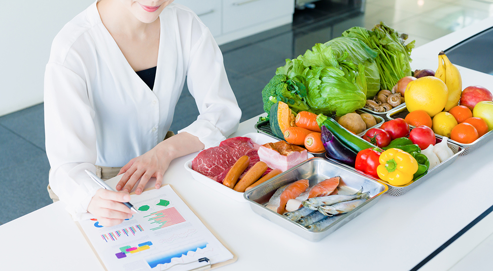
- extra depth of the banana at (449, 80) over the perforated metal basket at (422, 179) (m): 0.27
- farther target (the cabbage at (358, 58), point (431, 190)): cabbage at (358, 58)
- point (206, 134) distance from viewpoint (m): 1.57
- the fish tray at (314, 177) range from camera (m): 1.44
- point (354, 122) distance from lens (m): 1.56
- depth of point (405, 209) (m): 1.35
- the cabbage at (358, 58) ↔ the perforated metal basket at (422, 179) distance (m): 0.49
